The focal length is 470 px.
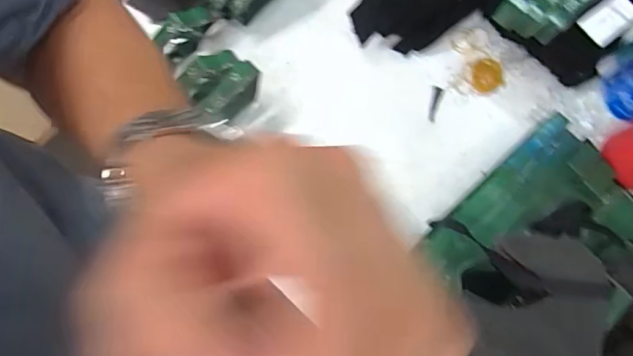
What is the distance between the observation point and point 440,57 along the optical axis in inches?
33.69

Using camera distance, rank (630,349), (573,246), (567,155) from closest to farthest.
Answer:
(573,246) → (630,349) → (567,155)

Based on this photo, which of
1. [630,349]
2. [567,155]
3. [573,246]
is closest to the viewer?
[573,246]

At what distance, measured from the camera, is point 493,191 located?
732mm

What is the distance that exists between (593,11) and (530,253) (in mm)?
416

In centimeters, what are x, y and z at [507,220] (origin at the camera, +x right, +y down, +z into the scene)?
(28.8, 6.2, 72.5)

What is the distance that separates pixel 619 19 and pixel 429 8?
28.6 centimetres

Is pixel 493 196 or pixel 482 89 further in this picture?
pixel 482 89

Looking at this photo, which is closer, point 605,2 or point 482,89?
point 605,2

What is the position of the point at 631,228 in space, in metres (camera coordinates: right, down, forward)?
(0.507, 0.079, 0.784)

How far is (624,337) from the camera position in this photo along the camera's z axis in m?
0.722

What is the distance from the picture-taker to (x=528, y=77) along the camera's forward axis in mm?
836

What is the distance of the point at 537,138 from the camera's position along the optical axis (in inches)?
32.15

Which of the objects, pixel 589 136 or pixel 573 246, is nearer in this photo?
pixel 573 246

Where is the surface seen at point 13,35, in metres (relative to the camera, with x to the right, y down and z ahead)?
(-0.175, -0.083, 0.257)

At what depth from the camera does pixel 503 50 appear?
0.841 m

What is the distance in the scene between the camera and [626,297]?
28.45 inches

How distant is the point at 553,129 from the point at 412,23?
302mm

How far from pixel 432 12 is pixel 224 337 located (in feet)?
2.653

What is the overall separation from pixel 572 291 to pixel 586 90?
38.6cm

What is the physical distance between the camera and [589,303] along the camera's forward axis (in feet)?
1.948

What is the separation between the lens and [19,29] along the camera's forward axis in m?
0.258

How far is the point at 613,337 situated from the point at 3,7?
0.847 metres
